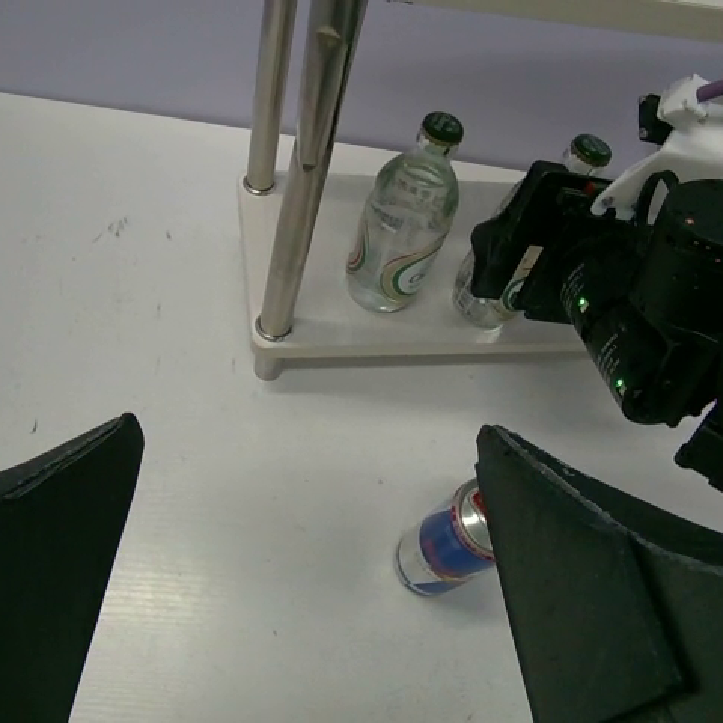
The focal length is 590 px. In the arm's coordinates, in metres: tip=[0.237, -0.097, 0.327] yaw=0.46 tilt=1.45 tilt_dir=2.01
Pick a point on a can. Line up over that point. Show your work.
Can: pixel (442, 553)
Spot straight below the gripper: (226, 625)
Gap right in the image ≈ 0.125 m
Gap up in the image ≈ 0.034 m
Image right, in the arm's axes = (cos(yaw), sin(yaw)) = (cos(0.46), sin(0.46)) = (0.896, 0.444)
Image up, in the arm's axes = (-sin(yaw), cos(yaw)) = (-0.444, 0.896)
Move = gap right × image right + gap up × image up = 0.125 × (0.896, 0.444) + 0.034 × (-0.444, 0.896) = (0.097, 0.086) m
Goal = tip + move = (0.237, -0.097) + (0.097, 0.086) = (0.334, -0.011) m
Distance to move = √(0.097² + 0.086²) = 0.130 m
Already lined up (within 0.02 m)? 0.130 ≥ 0.02, so no
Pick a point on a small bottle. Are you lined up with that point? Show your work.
Small bottle: pixel (414, 196)
Spot straight below the gripper: (226, 625)
Gap right in the image ≈ 0.087 m
Gap up in the image ≈ 0.245 m
Image right, in the arm's axes = (cos(yaw), sin(yaw)) = (cos(0.46), sin(0.46)) = (0.896, 0.444)
Image up, in the arm's axes = (-sin(yaw), cos(yaw)) = (-0.444, 0.896)
Move = gap right × image right + gap up × image up = 0.087 × (0.896, 0.444) + 0.245 × (-0.444, 0.896) = (-0.031, 0.258) m
Goal = tip + move = (0.237, -0.097) + (-0.031, 0.258) = (0.206, 0.161) m
Distance to move = √((-0.031)² + 0.258²) = 0.260 m
Lined up (within 0.02 m)? 0.260 ≥ 0.02, so no
